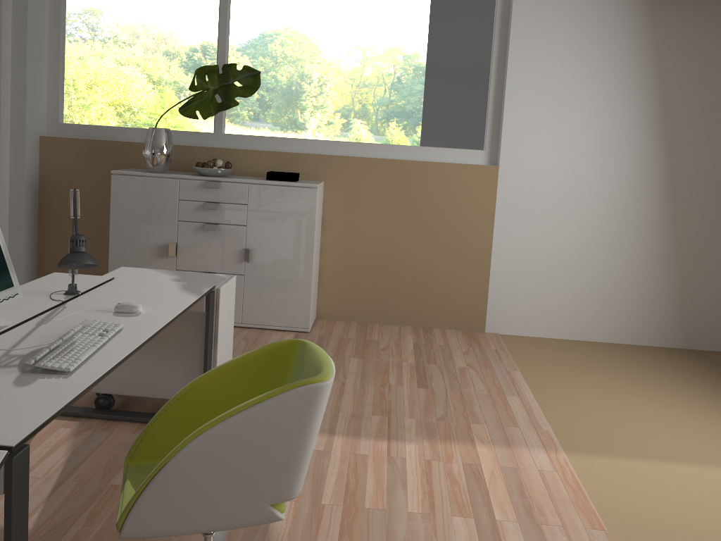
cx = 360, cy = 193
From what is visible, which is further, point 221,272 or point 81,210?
point 81,210

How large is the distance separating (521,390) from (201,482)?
2.61m

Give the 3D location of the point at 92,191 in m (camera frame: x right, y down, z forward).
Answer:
(-2.13, -0.01, 4.93)

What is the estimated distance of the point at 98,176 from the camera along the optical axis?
16.1 ft

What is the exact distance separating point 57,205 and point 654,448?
14.7ft

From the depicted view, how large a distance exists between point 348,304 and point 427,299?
0.62m

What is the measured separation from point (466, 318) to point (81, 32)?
380 cm

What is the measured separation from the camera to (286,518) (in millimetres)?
2335

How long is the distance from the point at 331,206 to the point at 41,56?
8.41 feet

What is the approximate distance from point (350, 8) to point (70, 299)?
10.2 feet

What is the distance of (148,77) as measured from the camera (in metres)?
4.94

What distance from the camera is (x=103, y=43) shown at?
4934mm

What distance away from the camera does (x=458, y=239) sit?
15.8 feet

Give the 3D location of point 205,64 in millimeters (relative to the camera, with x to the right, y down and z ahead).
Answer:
(-1229, -1024, 4906)

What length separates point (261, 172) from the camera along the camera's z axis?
484 centimetres

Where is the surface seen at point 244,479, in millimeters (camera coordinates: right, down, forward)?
(-295, 728, 1580)

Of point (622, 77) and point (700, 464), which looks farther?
point (622, 77)

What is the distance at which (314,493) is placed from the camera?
2509 mm

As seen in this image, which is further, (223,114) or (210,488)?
(223,114)

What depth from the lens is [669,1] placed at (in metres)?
4.57

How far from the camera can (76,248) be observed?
7.49ft

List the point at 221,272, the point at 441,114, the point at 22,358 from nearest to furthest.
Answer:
the point at 22,358
the point at 221,272
the point at 441,114

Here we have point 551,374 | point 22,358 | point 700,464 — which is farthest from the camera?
point 551,374
